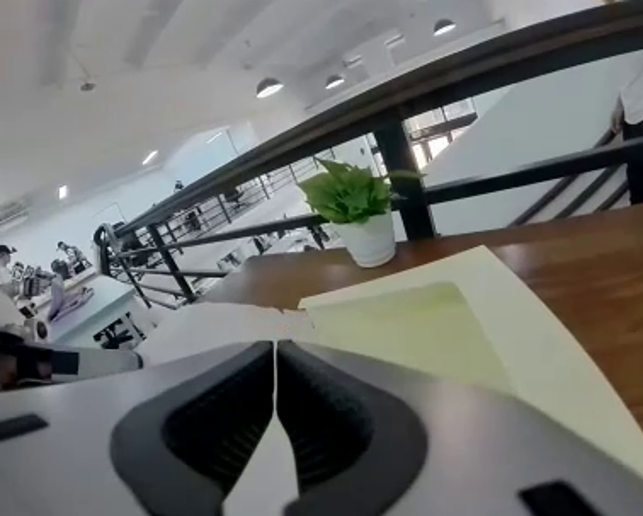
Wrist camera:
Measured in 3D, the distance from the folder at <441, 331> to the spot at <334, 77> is 6501 mm.
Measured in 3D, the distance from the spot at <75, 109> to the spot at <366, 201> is 4428 mm.
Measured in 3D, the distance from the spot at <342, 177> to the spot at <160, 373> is 355 mm.
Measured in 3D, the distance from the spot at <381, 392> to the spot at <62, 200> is 5615 mm.
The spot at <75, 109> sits 2242 mm from the camera.
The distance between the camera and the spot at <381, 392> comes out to 72 mm.
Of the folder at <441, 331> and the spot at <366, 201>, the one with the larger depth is the spot at <366, 201>.
